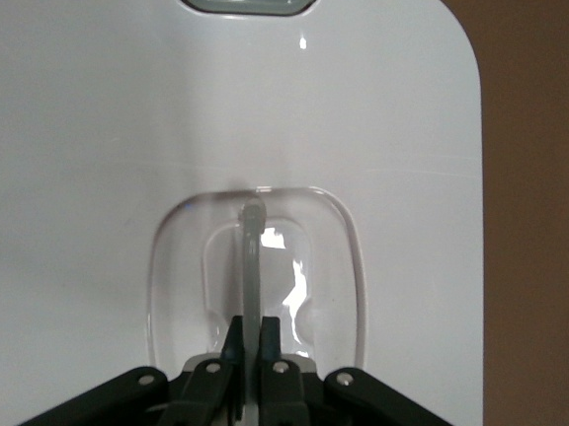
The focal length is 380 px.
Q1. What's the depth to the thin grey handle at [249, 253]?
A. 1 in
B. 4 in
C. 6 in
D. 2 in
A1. C.

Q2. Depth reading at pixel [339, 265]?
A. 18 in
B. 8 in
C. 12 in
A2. B.

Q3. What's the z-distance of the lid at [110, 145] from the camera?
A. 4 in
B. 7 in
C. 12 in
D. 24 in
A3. B.

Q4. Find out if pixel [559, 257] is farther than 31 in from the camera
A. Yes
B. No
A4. B.

